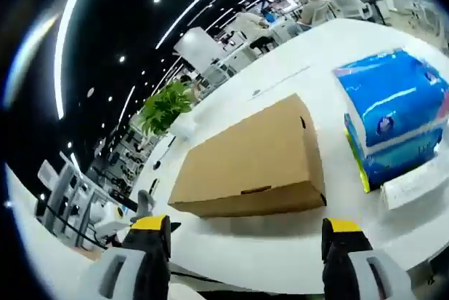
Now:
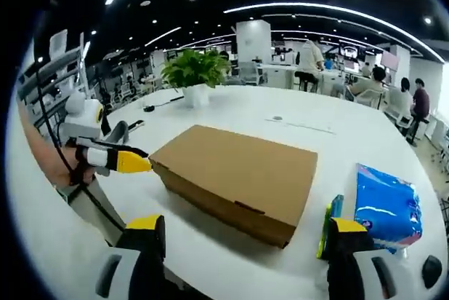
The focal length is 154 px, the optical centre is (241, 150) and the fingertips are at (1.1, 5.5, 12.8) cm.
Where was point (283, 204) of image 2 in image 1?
[287, 164]
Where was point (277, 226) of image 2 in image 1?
[297, 188]
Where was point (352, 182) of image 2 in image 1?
[343, 92]
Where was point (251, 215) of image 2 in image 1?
[267, 194]
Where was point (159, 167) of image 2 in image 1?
[180, 205]
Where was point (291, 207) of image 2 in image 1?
[295, 162]
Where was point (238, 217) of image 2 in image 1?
[261, 204]
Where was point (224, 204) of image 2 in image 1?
[239, 200]
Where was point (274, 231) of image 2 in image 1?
[302, 195]
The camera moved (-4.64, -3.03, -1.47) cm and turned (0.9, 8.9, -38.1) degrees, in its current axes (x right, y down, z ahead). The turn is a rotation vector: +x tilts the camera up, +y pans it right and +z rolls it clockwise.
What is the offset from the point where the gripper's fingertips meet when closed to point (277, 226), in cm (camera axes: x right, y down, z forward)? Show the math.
Match in image 1: (297, 188)
Lens distortion: too large to triangulate
Depth by eye: about 16.4 cm
Right of the camera: about 4.4 cm
Down from the camera: about 9.0 cm
From the fingertips = (right, down, depth) - fingertips = (4.4, 9.0, 16.4) - (1.1, 5.5, 12.8) = (3.3, 3.5, 3.6) cm
Would closing now pinch that exact spot? no
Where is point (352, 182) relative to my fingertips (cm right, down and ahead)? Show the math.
Match in image 1: (343, 92)
Lens distortion: too large to triangulate
Depth by eye: about 17.1 cm
Right of the camera: about 15.7 cm
Down from the camera: about 4.5 cm
From the fingertips = (right, down, depth) - fingertips = (15.7, 4.5, 17.1) - (1.1, 5.5, 12.8) = (14.6, -1.0, 4.3) cm
Would closing now pinch that exact spot? no
